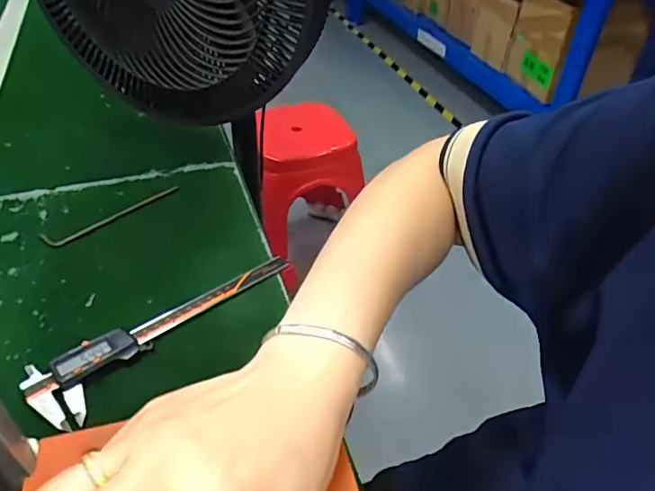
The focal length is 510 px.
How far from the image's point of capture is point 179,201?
0.63 m

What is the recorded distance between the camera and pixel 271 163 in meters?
1.20

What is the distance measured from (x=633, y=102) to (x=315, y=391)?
0.20 metres

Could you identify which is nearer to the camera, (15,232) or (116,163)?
(15,232)

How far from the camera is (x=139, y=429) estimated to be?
19.0 centimetres

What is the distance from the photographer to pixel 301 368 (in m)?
0.22

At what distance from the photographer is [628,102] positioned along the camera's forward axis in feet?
0.81

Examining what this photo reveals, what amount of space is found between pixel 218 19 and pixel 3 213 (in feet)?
1.00

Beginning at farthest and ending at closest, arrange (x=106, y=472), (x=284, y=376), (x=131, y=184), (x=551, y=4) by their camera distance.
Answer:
(x=551, y=4), (x=131, y=184), (x=284, y=376), (x=106, y=472)

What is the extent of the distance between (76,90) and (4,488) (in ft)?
1.76

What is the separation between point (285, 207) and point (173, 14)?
791mm

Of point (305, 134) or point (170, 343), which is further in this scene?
point (305, 134)

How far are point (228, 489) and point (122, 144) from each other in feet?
1.98

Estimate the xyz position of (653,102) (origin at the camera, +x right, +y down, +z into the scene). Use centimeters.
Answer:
(14.3, -6.3, 22.5)

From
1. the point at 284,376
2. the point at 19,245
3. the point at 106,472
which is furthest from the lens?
the point at 19,245

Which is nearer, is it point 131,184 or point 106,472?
point 106,472

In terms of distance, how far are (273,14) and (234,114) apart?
144 mm

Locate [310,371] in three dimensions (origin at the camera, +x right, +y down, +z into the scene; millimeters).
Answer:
(-7, 55, 222)

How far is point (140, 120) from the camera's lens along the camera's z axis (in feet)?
2.14

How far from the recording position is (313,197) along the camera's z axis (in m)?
1.67

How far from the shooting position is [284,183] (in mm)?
1259

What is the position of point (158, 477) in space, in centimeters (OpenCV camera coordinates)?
(-5.5, 7.6, 16.8)

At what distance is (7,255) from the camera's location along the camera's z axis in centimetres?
49.1
